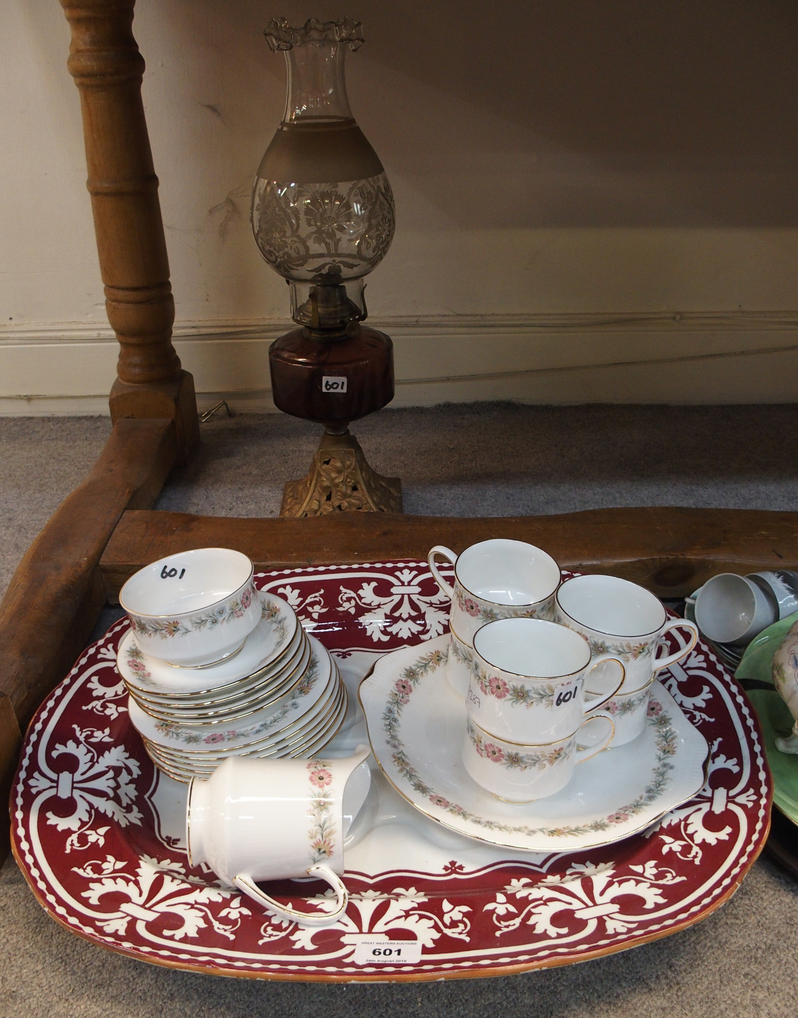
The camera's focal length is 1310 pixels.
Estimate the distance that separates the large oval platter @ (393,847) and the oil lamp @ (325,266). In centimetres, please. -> 63.3
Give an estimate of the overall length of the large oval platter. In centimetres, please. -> 47.7
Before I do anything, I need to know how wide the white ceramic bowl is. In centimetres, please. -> 8.6
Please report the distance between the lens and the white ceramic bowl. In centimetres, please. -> 91.0
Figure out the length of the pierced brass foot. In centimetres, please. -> 12.0
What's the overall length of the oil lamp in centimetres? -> 46.8
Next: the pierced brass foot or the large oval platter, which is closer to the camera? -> large oval platter
